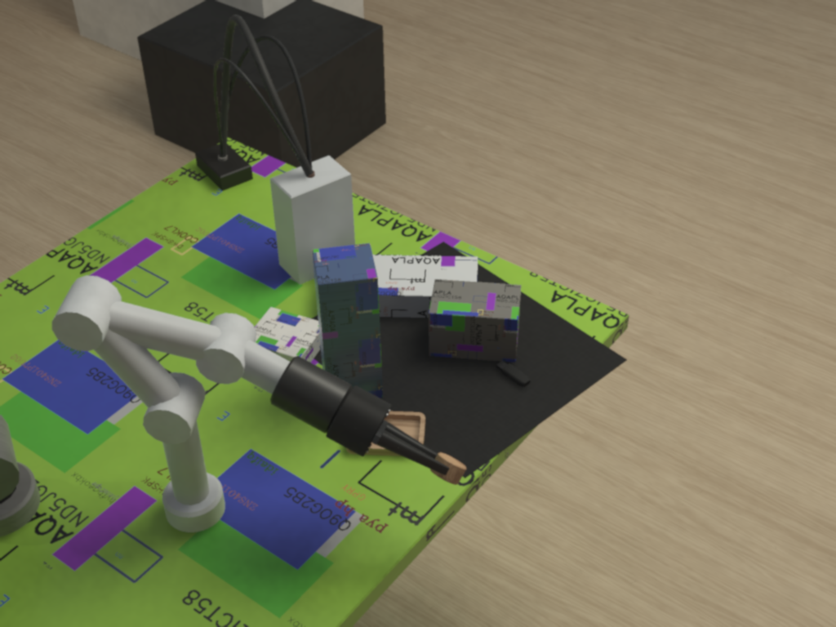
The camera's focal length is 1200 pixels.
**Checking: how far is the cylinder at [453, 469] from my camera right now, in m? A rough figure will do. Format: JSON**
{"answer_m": 1.3}

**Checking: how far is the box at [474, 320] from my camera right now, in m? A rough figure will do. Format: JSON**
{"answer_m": 1.6}

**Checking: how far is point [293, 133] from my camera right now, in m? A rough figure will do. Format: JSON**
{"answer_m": 1.6}

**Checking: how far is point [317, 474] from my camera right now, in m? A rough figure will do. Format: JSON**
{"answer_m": 1.5}

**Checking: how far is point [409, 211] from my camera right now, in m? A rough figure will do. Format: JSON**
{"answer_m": 3.0}

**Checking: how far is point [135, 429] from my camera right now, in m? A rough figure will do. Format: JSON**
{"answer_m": 1.5}

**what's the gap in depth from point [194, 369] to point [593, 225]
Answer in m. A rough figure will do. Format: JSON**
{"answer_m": 1.3}

